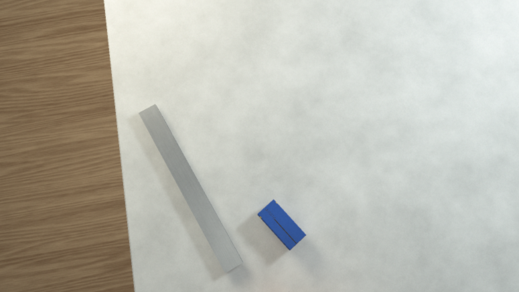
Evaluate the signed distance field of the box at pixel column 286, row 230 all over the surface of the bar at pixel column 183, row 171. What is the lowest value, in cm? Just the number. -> 4.4
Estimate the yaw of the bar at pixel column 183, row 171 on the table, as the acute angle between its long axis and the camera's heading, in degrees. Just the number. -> 29
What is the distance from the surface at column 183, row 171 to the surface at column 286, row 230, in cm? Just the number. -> 15.1
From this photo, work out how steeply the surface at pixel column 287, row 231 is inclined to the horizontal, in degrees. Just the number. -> 0
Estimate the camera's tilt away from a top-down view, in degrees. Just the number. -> 14
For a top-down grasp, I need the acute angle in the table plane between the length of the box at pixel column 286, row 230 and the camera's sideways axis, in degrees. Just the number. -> 48
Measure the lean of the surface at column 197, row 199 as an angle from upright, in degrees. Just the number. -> 90
